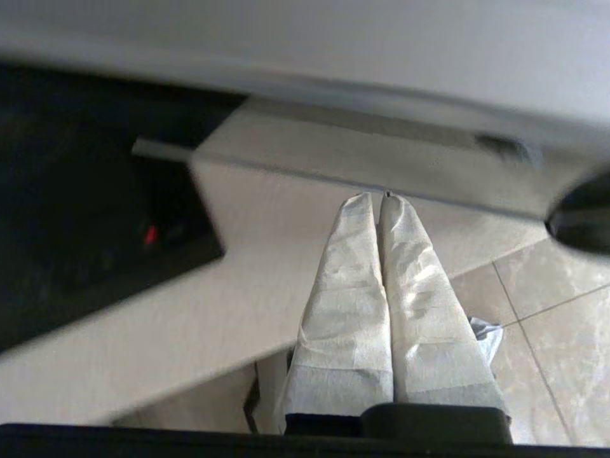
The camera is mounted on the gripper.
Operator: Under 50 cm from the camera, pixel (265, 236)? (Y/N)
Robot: Y
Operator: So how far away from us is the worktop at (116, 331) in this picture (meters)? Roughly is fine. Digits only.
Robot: 0.42
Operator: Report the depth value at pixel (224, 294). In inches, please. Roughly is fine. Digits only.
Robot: 16
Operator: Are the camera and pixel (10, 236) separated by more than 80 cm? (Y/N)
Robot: N
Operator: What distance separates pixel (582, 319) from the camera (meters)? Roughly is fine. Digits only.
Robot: 1.07
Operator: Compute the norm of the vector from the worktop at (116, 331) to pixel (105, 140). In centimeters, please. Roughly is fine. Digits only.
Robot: 19
